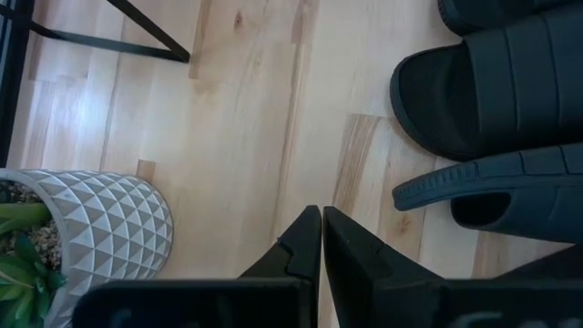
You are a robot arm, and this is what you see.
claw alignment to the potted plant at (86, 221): left 16 cm / down 5 cm
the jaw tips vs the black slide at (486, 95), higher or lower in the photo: lower
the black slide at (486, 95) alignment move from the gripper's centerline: right 13 cm / up 3 cm
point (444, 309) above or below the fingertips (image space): below
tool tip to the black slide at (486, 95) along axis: 13 cm
